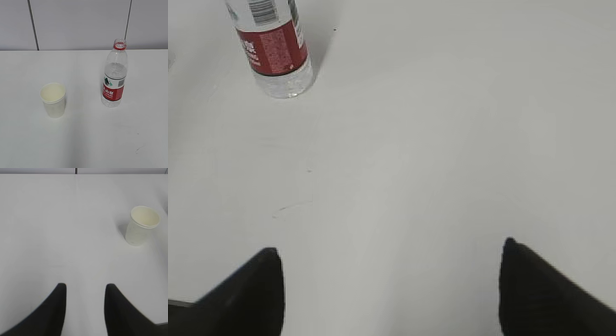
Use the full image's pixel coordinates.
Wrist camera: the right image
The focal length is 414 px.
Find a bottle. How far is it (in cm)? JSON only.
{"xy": [273, 45], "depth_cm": 39.5}
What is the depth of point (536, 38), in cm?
50.1
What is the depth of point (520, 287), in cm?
10.3
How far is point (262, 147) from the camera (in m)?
0.417
